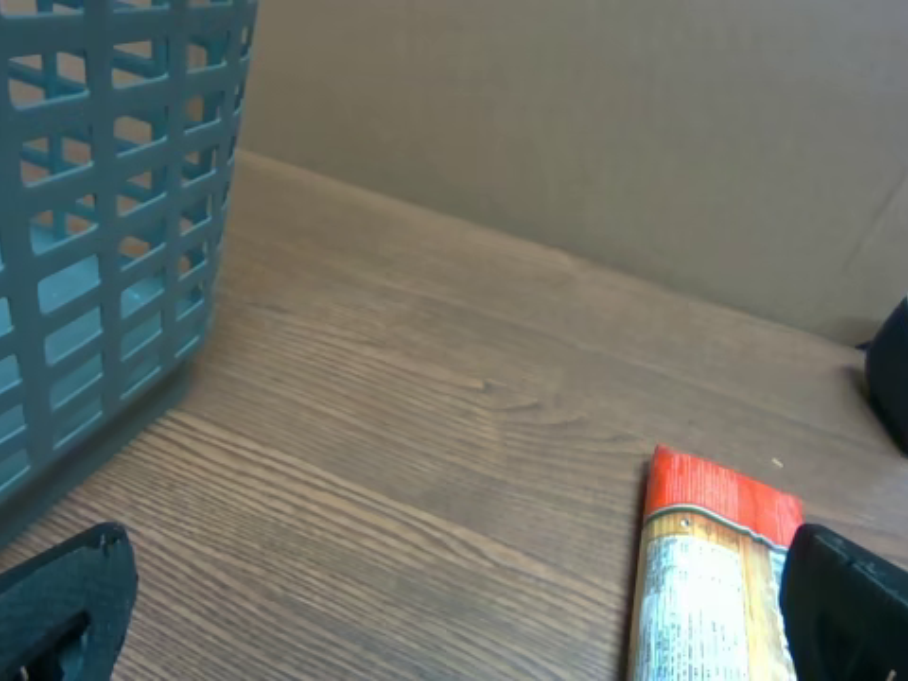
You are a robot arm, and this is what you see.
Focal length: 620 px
Measured against the claw, the basket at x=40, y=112 lies left.
The forward distance from the fingertips along the tool axis to the basket is 11.2 centimetres.
As shown by the wrist cam, the gripper reaches the basket in aim by moving up.
